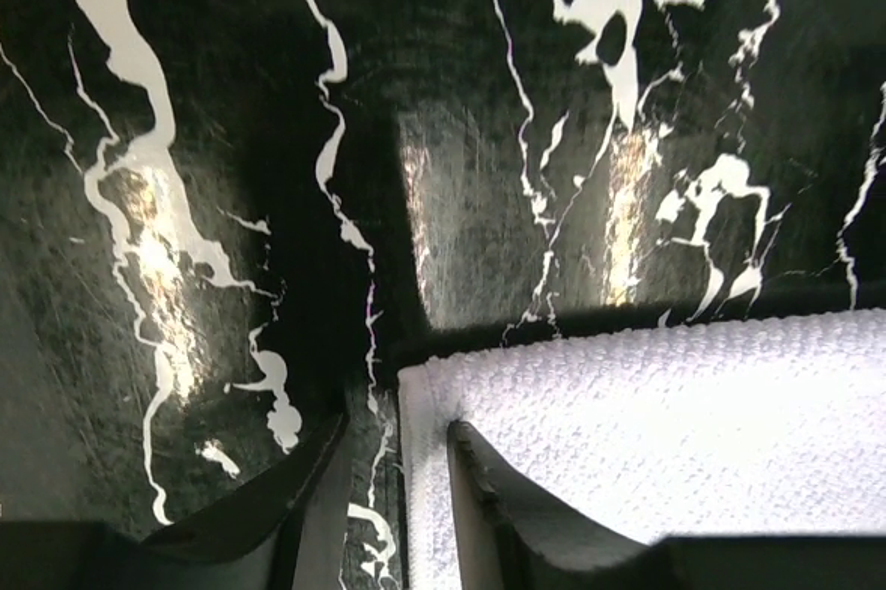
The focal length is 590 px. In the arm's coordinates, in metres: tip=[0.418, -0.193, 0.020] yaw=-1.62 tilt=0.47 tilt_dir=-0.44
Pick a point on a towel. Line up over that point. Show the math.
Towel: pixel (724, 426)
Spot straight below the gripper: (396, 424)
Gap right in the image ≈ 0.092 m
Gap up in the image ≈ -0.005 m
Image right, in the arm's axes = (cos(yaw), sin(yaw)) = (cos(-1.62), sin(-1.62)) = (-0.049, -0.999)
Image up, in the arm's axes = (-sin(yaw), cos(yaw)) = (0.999, -0.049)
Move = gap right · image right + gap up · image up = 0.092 · (-0.049, -0.999) + (-0.005) · (0.999, -0.049) = (-0.010, -0.092) m
New position = tip + move = (0.418, -0.193) + (-0.010, -0.092) = (0.408, -0.285) m
Distance to move = √((-0.010)² + (-0.092)²) = 0.093 m
Already lined up (within 0.02 m)? 0.093 ≥ 0.02, so no
